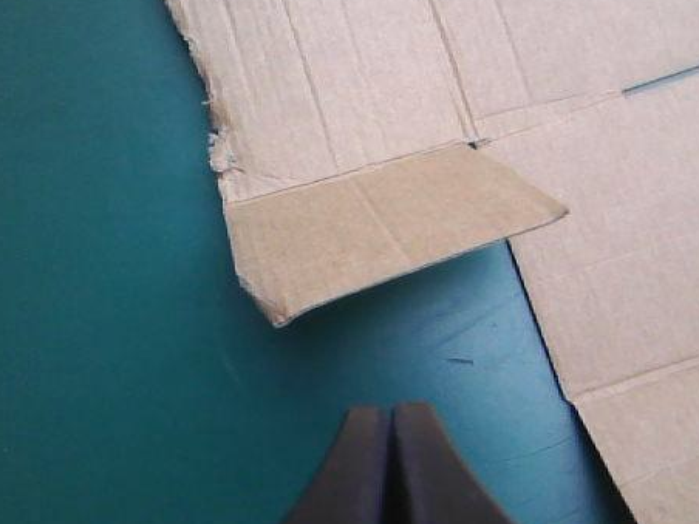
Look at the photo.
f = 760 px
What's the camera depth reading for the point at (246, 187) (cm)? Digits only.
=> 27.6
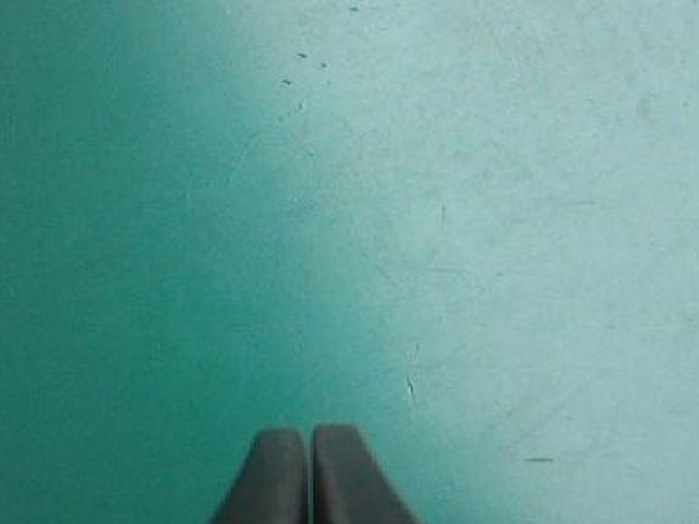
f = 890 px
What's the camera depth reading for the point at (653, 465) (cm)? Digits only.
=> 30.1
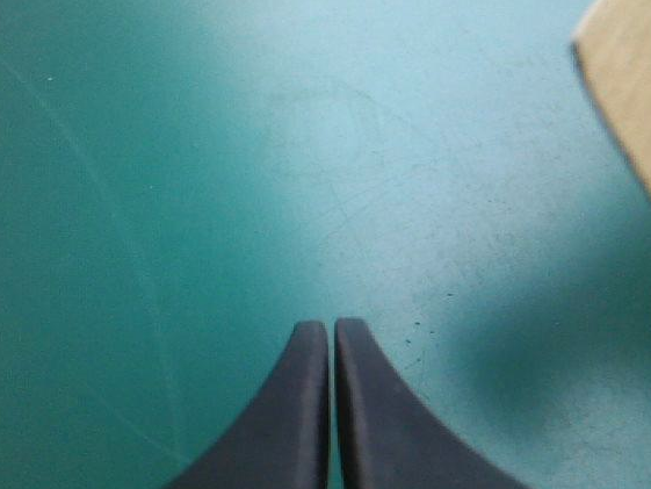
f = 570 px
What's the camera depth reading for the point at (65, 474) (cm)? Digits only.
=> 36.0
